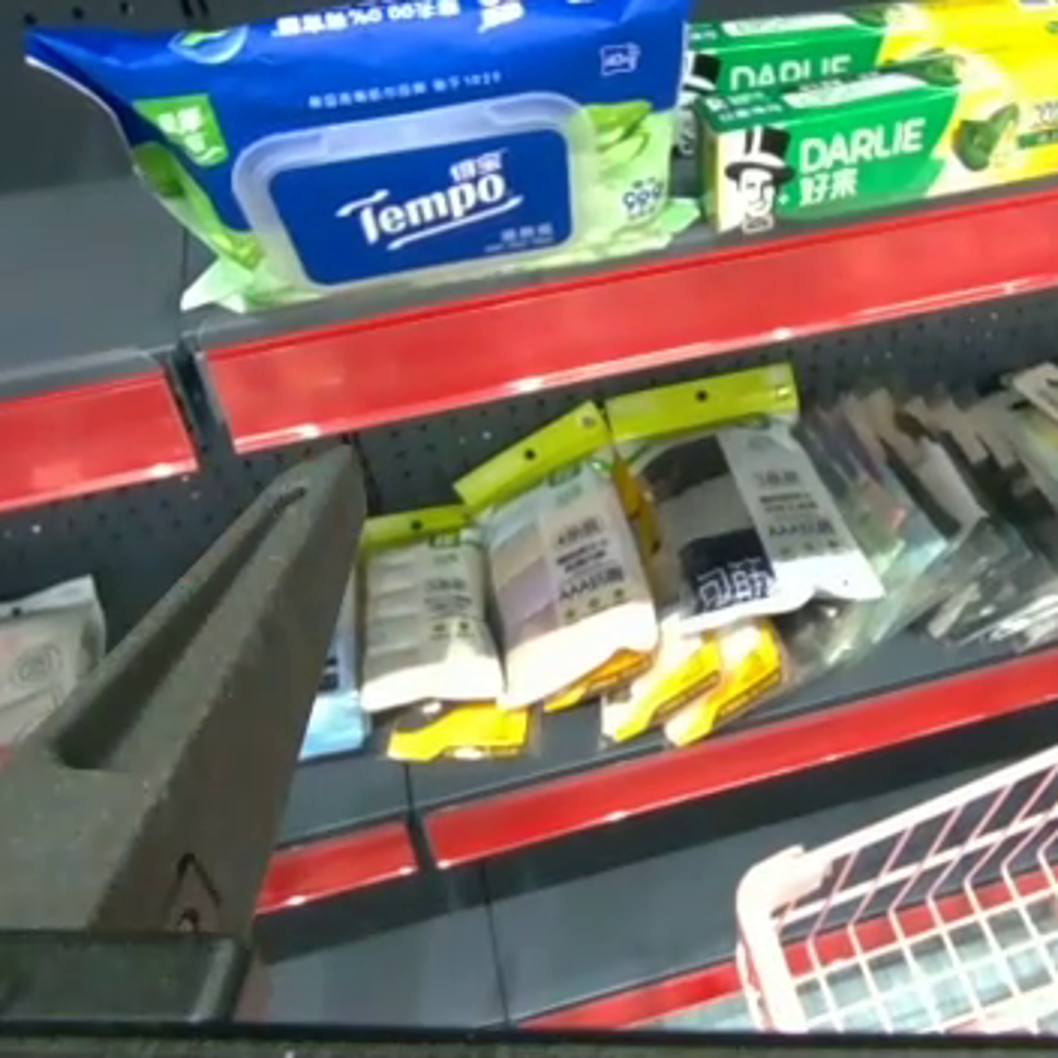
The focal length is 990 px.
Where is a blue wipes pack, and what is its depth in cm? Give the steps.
Pixel: (413, 136)
Opposite edges: (138, 168), (675, 107)
Apparent size = sqrt((675 - 138)^2 + (168 - 107)^2) = 540 px
Physical size: about 16.4 cm
Depth = focal length * physical size / apparent size = 990 * 16.4 / 540 = 30.1 cm
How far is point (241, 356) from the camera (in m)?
0.343
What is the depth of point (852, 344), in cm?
79.1
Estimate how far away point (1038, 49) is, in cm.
37.7
